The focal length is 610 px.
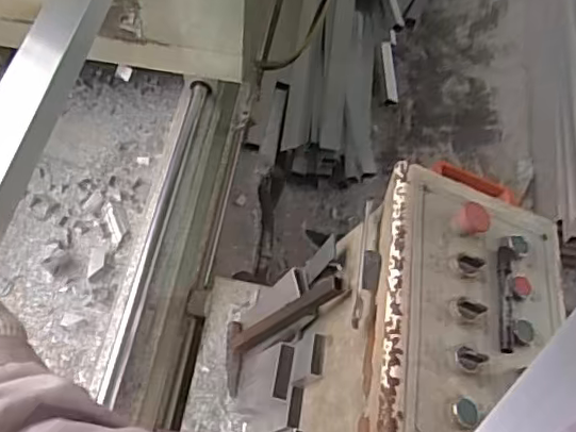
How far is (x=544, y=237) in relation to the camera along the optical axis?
77.5 centimetres

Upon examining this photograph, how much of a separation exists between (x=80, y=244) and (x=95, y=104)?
1.126 ft

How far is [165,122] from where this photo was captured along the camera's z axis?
1259mm

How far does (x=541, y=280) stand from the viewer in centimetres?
73.4

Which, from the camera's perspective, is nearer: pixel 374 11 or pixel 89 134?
pixel 89 134

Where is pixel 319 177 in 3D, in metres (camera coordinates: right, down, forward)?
(0.082, -0.101, 1.600)

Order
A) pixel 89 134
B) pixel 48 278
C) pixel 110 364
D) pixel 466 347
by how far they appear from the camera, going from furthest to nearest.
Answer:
pixel 89 134, pixel 48 278, pixel 110 364, pixel 466 347

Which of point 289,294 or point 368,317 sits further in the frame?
point 289,294

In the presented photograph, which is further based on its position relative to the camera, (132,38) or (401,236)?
(132,38)

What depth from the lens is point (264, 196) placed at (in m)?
1.46

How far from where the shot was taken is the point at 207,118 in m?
1.17

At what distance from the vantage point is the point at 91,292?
40.95 inches

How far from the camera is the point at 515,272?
725mm

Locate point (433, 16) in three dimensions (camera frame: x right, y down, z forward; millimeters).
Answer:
(494, -681, 2136)

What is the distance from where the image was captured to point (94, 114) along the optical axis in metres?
1.26

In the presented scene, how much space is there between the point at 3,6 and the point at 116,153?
33.8 cm

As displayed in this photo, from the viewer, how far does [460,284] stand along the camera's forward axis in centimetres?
68.2

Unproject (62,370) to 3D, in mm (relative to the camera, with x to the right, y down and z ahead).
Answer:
(-373, 256, 976)

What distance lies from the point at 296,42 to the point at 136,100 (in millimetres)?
806

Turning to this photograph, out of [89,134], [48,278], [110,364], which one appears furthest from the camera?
[89,134]

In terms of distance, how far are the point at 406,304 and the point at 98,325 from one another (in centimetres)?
59.1

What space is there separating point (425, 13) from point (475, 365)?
1.76 metres

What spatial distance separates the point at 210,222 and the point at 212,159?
0.407 feet
